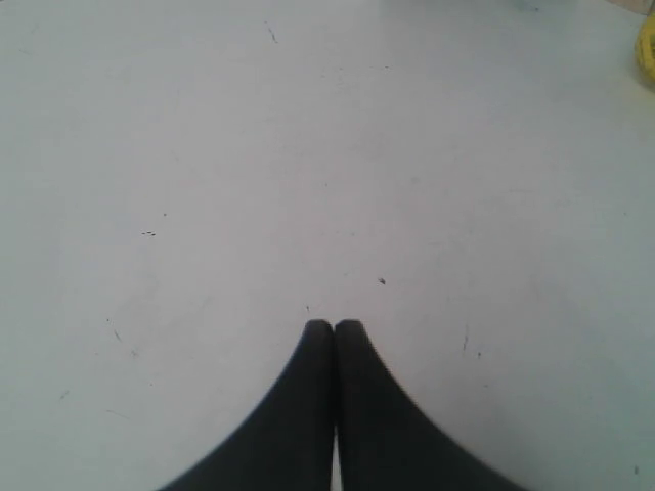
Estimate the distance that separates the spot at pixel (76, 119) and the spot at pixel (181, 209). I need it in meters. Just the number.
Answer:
0.150
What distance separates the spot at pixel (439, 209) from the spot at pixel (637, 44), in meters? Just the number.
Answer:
0.184
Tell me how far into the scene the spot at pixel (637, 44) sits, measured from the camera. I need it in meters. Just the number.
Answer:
0.325
